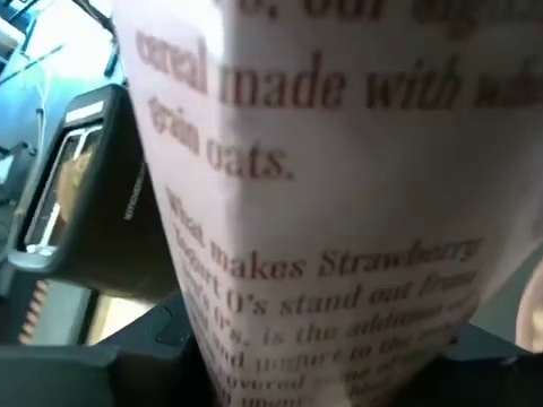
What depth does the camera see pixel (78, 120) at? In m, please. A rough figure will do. The distance between the lens and pixel (78, 120) is 0.42 m.
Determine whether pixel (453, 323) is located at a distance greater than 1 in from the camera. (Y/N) Y
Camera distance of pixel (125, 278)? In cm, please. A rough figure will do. Pixel (125, 278) is at a depth of 37 cm.
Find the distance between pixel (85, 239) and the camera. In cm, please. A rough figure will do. The distance between the lens and pixel (85, 239) is 34 cm.
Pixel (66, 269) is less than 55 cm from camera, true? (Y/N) Y
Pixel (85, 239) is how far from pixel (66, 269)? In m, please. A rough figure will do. Pixel (66, 269) and pixel (85, 239) are 0.03 m apart.
